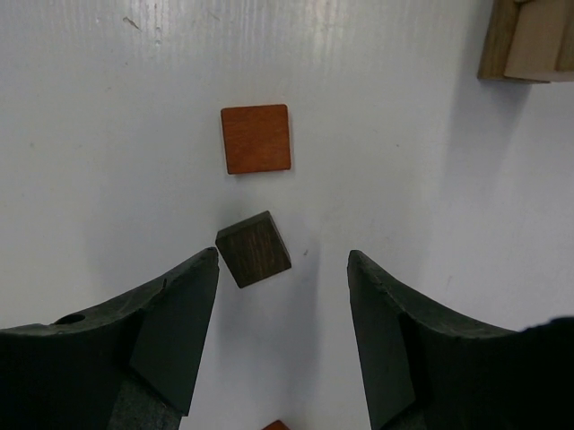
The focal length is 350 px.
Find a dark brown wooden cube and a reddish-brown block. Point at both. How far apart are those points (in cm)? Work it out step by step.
Dark brown wooden cube: pixel (252, 248), depth: about 17.6 cm
Reddish-brown block: pixel (256, 130), depth: about 15.8 cm
Gap across the image: about 5.5 cm
Depth gap = 17.6 - 15.8 = 1.8 cm
Straight-line distance = sqrt(gap across the image^2 + depth gap^2) = sqrt(5.5^2 + 1.8^2) = 5.8 cm
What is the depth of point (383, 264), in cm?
20.3
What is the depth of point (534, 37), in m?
0.141
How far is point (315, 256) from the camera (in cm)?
19.7
